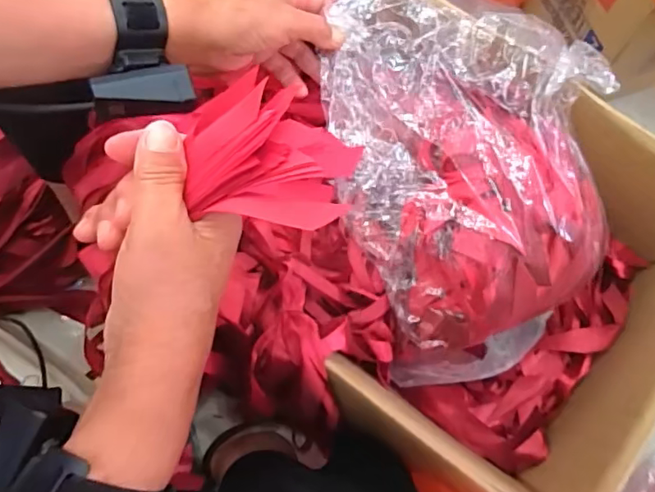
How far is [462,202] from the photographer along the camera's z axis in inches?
17.39

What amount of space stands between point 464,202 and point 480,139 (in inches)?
2.14

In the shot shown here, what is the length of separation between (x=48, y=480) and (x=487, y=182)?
13.78 inches

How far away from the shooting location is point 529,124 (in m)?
0.419

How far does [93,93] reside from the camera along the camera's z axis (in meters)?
0.381

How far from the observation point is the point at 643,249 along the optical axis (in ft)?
1.938

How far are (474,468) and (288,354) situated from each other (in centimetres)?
16.8

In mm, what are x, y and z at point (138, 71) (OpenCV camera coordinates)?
(-137, -128, 391)

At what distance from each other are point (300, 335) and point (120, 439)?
0.637 feet

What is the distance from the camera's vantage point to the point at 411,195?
1.498ft

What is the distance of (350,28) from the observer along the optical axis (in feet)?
1.552

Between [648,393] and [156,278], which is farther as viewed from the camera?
[648,393]

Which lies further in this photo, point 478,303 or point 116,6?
point 478,303

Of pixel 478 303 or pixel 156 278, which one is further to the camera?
pixel 478 303

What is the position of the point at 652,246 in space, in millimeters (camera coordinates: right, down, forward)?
(364, 1, 577)

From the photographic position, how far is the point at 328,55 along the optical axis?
488 mm

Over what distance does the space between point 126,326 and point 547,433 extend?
0.484 meters

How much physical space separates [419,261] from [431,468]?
0.174 m

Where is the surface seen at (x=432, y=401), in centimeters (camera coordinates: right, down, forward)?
(11.8, 17.0, 59.8)

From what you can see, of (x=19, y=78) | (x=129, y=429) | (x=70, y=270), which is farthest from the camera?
(x=70, y=270)

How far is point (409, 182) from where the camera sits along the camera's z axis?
1.513 feet

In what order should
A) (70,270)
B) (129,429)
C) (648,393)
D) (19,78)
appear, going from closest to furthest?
1. (129,429)
2. (19,78)
3. (648,393)
4. (70,270)

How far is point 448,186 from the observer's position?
447 mm
